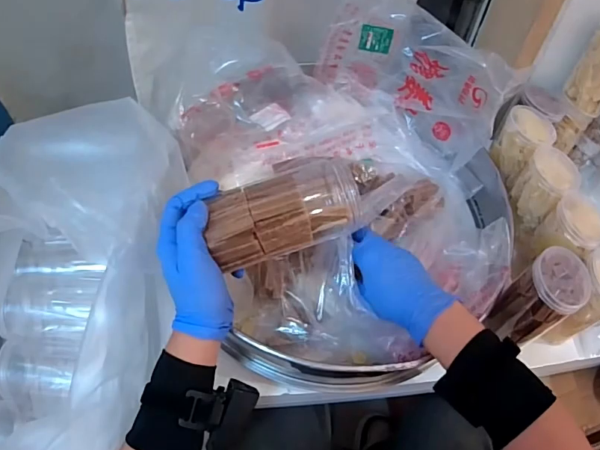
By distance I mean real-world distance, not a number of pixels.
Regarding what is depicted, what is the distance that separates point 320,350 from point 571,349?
363mm

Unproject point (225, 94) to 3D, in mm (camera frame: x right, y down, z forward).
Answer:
(-99, -181, 606)

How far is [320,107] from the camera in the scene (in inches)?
25.62

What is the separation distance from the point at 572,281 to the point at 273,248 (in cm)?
32.0

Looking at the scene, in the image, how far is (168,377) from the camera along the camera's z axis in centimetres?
37.7

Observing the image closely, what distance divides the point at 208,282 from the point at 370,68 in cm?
41.8

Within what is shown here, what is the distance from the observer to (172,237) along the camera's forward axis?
0.381m

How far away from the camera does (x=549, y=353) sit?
0.535 m

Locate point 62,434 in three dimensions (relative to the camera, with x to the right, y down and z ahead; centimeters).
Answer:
(-20.2, 17.2, 32.2)

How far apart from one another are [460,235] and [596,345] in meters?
0.258

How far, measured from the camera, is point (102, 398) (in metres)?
0.377

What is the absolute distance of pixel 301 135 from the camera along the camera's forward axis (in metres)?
0.643

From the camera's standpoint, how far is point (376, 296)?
0.474 meters

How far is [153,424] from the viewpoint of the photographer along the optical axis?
1.196 ft

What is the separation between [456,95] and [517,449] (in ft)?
1.443

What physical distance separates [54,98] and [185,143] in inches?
25.91

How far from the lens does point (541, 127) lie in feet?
1.856

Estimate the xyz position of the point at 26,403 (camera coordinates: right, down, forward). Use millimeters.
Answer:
(-328, 203, 446)
